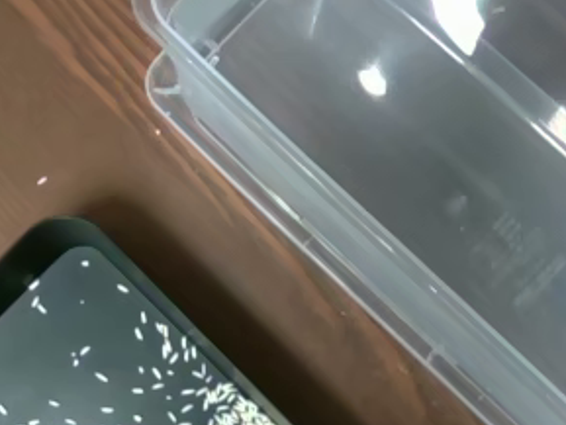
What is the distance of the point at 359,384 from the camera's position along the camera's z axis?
1.065ft

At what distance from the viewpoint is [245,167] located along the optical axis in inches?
13.03

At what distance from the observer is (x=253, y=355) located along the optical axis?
0.321 m

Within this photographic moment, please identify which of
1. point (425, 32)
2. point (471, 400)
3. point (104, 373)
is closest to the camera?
point (104, 373)

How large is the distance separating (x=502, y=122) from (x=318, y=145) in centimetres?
9.6

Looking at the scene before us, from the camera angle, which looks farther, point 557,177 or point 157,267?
point 557,177

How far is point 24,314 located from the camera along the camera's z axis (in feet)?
1.007

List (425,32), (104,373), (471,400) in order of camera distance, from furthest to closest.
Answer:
1. (425,32)
2. (471,400)
3. (104,373)

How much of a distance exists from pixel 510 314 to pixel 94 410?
21.5cm

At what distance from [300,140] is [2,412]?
20.7cm

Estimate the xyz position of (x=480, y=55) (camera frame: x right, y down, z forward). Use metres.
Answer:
(0.101, -0.081, 0.360)

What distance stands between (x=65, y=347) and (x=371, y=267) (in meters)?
0.156

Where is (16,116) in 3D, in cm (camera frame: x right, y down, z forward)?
(-14.2, -5.2, 32.8)

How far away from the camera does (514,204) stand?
348 millimetres

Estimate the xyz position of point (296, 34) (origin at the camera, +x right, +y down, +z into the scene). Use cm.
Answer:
(0.6, -9.4, 35.1)

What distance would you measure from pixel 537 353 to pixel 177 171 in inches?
8.04

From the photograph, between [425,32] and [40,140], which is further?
[425,32]

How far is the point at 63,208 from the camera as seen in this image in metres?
0.322

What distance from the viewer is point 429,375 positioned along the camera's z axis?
329 mm

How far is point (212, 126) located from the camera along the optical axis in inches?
12.66

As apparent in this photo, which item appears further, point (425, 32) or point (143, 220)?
point (425, 32)

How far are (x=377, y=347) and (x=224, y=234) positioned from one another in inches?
3.80

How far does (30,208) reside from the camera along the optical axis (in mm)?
320
